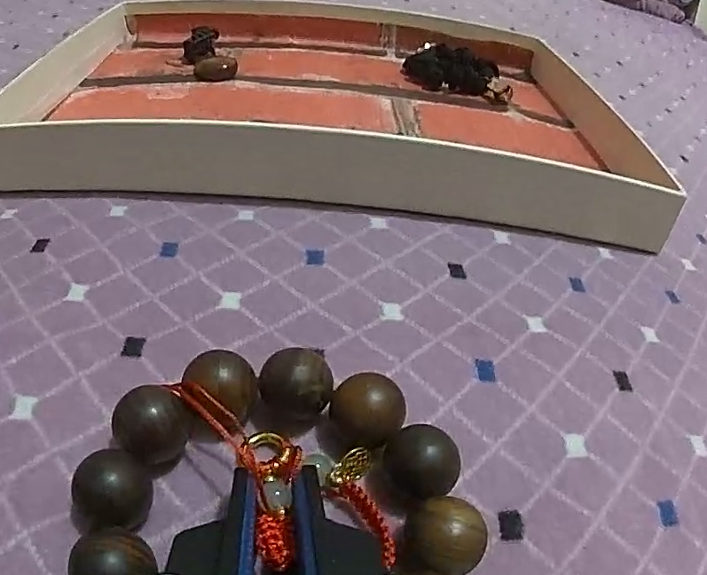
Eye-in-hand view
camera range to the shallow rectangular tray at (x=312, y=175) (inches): 8.6
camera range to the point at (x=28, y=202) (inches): 8.2
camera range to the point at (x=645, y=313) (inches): 8.0
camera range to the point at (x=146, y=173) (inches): 8.4
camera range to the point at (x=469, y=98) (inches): 13.5
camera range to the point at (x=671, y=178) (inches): 9.1
